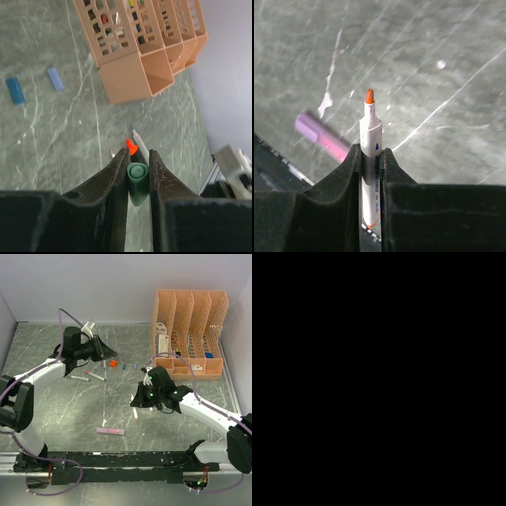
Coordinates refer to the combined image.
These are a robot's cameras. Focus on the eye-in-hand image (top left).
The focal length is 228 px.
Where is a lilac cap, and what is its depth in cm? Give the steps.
Location: (54, 79)
Edges: (50, 67), (60, 90)
Apparent size = √((60 - 50)² + (90 - 67)²) = 25 px
True size ≈ 3.3 cm
Depth = focal length · true size / apparent size = 228 · 3.3 / 25 = 30.1 cm
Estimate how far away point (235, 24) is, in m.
0.61
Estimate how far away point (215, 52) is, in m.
0.67
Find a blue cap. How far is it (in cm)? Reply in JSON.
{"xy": [15, 89], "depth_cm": 26.1}
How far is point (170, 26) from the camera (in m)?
0.45
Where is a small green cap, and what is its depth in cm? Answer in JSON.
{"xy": [138, 184], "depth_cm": 11.5}
